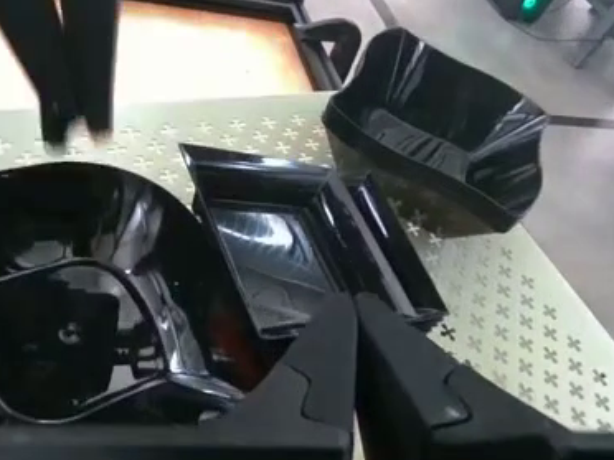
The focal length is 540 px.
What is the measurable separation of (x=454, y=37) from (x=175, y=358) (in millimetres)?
2833

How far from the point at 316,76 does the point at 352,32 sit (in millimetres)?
85

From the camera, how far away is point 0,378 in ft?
0.439

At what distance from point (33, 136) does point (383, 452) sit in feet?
0.592

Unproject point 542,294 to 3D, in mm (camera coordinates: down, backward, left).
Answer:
(29, -242, -106)

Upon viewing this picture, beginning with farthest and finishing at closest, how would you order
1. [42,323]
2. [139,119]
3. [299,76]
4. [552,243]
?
[552,243], [299,76], [139,119], [42,323]

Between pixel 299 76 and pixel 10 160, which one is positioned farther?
pixel 299 76

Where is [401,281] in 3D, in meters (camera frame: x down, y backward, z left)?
(0.018, -0.186, -0.033)

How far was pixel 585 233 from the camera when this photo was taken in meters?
2.072

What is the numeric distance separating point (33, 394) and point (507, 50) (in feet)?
10.066

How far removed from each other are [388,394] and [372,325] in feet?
0.048

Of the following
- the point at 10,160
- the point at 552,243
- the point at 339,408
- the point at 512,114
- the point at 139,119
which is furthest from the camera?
the point at 552,243

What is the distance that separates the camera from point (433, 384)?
6.9cm

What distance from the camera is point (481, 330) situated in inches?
8.48

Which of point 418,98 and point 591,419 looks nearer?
point 591,419

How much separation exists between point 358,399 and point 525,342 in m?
0.155

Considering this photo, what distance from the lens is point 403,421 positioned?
7.0 cm

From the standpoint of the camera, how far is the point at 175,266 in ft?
0.543

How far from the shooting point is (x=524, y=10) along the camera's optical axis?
119.10 inches

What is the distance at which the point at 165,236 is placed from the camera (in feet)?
0.546

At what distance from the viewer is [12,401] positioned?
13.2 cm

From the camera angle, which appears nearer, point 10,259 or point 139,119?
point 10,259

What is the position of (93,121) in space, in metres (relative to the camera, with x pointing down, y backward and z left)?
(-0.023, -0.112, 0.045)
